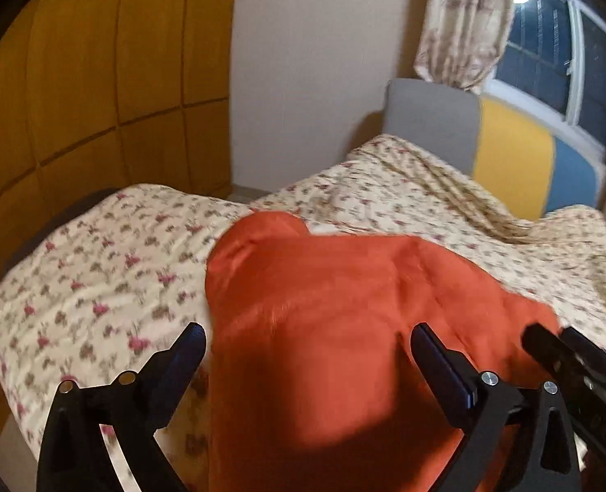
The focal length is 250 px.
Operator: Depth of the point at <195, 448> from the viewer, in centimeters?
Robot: 15.2 centimeters
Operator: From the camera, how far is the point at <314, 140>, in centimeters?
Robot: 131.0 centimeters
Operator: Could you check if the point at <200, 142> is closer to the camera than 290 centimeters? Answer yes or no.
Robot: yes
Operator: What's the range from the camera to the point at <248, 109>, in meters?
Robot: 1.351 meters
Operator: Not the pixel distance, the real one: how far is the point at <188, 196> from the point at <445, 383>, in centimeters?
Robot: 56.3 centimeters
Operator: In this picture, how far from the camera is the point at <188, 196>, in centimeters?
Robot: 51.5 centimeters
